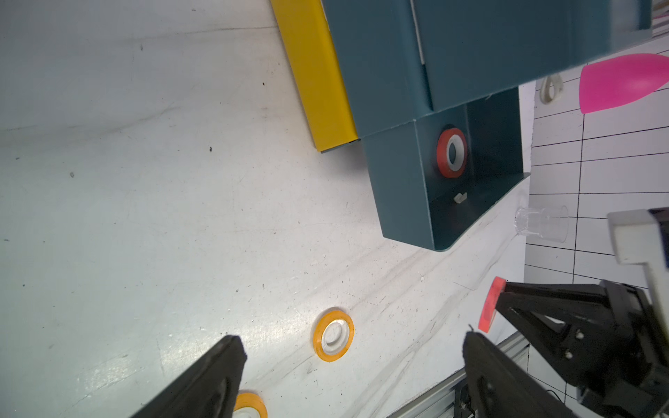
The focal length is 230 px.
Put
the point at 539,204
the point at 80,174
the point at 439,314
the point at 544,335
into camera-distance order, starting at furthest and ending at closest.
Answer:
the point at 539,204
the point at 439,314
the point at 544,335
the point at 80,174

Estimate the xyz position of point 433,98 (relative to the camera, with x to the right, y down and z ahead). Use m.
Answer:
(0.056, -0.065, 0.146)

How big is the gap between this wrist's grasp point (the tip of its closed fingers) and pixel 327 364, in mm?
236

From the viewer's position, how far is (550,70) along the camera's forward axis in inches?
3.96

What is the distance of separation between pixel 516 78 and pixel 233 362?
168 mm

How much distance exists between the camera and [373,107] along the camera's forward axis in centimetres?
18.0

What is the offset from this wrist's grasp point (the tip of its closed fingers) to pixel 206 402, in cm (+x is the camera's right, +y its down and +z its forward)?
(-4.4, 0.7, -2.1)

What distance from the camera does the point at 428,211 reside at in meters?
0.175

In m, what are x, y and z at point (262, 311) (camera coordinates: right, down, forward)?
(-0.082, 0.098, 0.240)

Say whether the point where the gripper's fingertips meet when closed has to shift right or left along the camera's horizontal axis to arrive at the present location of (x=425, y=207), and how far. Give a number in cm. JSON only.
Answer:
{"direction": "right", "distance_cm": 6.2}

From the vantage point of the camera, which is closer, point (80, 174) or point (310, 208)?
point (80, 174)

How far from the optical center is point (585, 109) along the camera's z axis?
42.9 centimetres

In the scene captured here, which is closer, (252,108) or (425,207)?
(425,207)

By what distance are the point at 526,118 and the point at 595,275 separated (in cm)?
41.3

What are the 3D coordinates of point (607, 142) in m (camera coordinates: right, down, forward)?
(0.648, -0.153, 0.573)

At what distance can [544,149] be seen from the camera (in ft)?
2.182

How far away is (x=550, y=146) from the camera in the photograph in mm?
655

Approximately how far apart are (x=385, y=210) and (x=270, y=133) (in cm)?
13.5

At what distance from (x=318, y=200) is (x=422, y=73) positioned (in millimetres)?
162

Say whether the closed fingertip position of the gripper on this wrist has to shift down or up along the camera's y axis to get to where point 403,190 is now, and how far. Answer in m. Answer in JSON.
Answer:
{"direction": "up", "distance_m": 0.065}

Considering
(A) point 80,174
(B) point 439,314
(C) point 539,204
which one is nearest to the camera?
(A) point 80,174

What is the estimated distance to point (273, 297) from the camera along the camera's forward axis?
246 millimetres

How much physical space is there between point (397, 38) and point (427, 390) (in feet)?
1.676

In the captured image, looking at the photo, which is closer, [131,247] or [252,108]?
[131,247]

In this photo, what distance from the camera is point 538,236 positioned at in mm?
580

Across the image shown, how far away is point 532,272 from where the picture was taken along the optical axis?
26.95 inches

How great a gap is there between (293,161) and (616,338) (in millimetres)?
301
